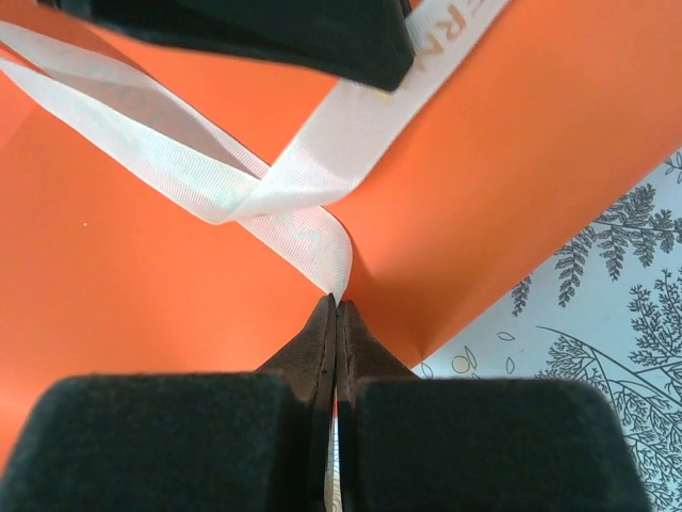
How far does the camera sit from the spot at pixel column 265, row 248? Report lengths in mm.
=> 158 millimeters
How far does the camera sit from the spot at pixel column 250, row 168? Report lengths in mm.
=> 156 millimeters
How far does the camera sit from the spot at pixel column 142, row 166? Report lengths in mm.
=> 159 millimeters
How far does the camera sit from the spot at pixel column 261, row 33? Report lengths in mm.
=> 98 millimeters
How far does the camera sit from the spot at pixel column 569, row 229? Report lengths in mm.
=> 134 millimeters
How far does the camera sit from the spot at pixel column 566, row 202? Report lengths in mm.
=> 132 millimeters
